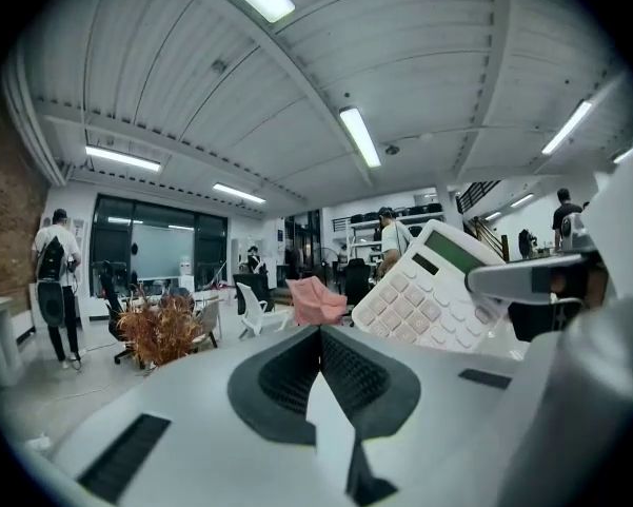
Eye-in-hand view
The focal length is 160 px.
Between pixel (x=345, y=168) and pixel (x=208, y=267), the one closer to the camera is pixel (x=345, y=168).
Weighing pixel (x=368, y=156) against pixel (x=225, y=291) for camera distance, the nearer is pixel (x=368, y=156).
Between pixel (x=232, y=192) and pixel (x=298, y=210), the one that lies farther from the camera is pixel (x=298, y=210).
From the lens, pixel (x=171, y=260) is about 9.8 ft away.
